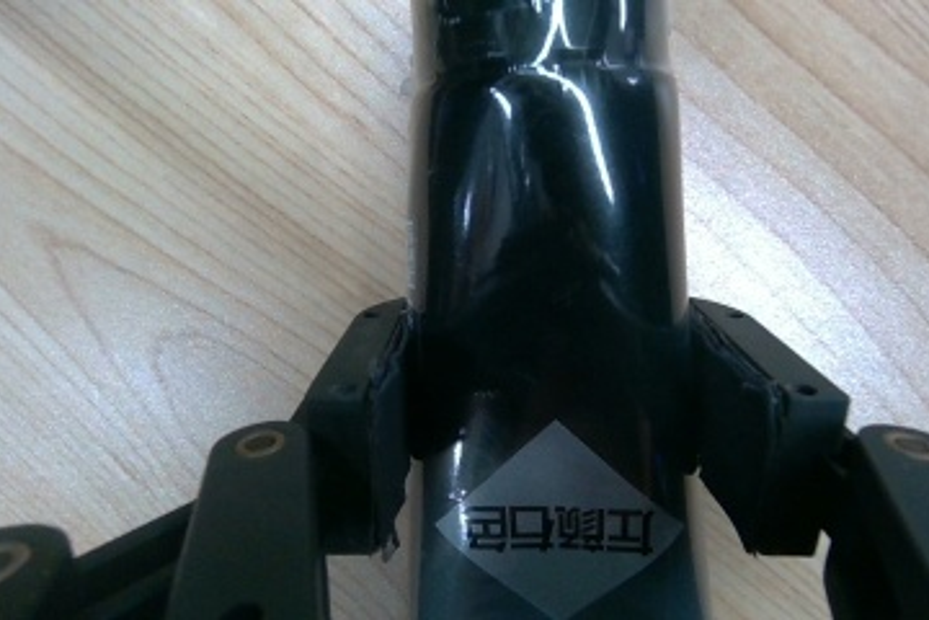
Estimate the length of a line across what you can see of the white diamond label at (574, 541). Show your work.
True span ~ 2.3 cm
Opposite edges: (502, 469), (619, 586)
Span in the image = sqrt((619 - 502)**2 + (586 - 469)**2) = 165 px
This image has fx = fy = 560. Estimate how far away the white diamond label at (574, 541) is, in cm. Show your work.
Distance = focal length * true span / span in the image = 560 * 2.3 / 165 = 7.8 cm
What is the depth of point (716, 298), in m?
0.11
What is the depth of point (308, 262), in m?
0.11
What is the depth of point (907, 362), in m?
0.11
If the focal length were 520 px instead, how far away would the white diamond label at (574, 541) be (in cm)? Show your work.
Distance = focal length * true span / span in the image = 520 * 2.3 / 165 = 7.2 cm
